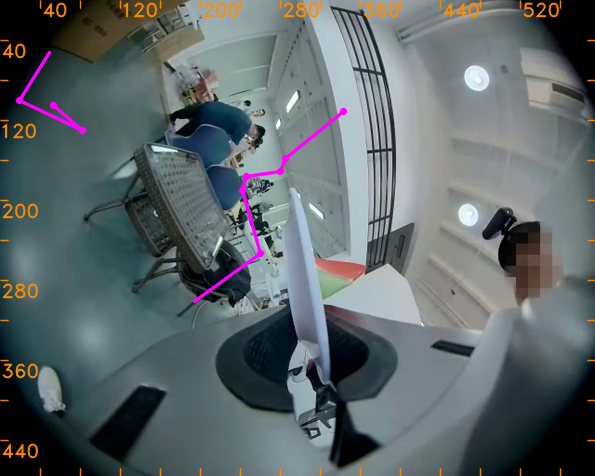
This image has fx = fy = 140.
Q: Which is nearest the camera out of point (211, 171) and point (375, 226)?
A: point (211, 171)
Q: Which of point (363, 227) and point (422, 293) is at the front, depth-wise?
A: point (363, 227)
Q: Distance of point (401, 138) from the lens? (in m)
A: about 2.26m
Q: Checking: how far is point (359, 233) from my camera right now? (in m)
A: about 2.80m
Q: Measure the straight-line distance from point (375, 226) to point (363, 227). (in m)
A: about 0.59m
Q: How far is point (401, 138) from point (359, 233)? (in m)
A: about 2.30m
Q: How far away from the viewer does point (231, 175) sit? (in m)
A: about 1.24m
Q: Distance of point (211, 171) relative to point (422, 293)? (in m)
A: about 7.53m
